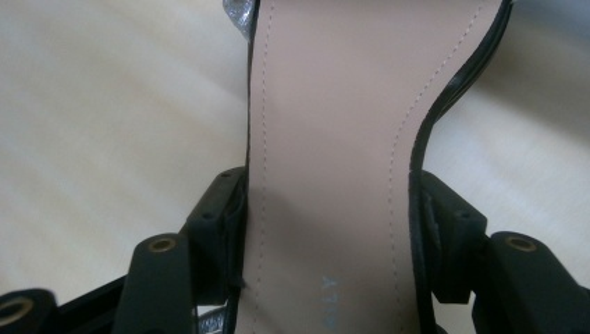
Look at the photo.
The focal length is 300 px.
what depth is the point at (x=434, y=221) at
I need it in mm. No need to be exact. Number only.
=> 77
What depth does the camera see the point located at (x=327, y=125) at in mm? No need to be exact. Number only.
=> 90
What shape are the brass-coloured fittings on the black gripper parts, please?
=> Round, like small rings
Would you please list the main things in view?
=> Stitched pinkish-tan item, black gripper jaws, pale surface
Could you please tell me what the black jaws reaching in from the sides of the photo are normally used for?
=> They are normally used for gripping and holding objects.
